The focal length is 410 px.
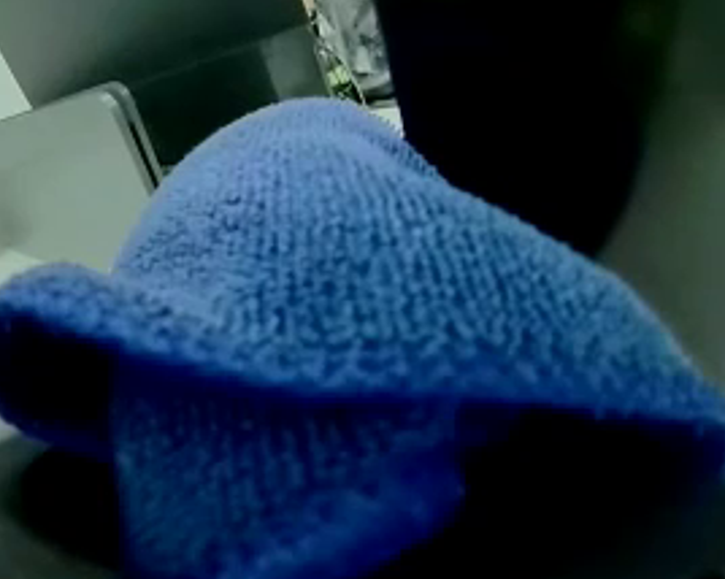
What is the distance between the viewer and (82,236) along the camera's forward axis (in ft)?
1.45

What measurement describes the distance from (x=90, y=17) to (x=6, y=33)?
0.26 meters

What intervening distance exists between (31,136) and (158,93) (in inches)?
7.63

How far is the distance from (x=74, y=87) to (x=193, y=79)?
0.27 m

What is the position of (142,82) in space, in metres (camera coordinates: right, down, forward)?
(-0.302, -0.279, 0.461)

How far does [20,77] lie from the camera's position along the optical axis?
1.681 ft

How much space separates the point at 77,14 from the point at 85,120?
0.31 m

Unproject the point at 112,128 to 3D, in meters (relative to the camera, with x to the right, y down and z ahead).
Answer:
(-0.201, -0.123, 0.271)

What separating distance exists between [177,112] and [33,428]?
21.68 inches

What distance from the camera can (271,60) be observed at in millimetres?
401

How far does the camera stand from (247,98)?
445 mm

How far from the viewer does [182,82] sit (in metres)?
0.45

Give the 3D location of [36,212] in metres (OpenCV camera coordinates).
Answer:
(-0.464, -0.083, 0.467)

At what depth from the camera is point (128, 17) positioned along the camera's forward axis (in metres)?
0.38

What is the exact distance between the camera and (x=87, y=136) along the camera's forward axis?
0.960 ft

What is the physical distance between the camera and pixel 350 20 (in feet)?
6.26

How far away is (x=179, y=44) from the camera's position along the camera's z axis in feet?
1.32
